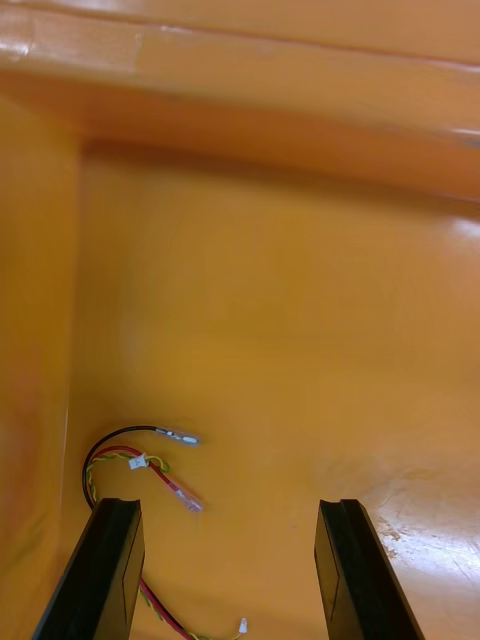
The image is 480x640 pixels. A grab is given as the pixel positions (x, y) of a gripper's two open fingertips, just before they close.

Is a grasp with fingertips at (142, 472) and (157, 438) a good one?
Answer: Yes

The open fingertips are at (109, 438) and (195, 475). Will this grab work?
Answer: Yes

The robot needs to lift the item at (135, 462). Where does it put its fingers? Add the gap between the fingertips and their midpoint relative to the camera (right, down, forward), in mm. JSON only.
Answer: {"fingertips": [[135, 490], [164, 418]], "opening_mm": 45, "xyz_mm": [-41, 68, 197]}

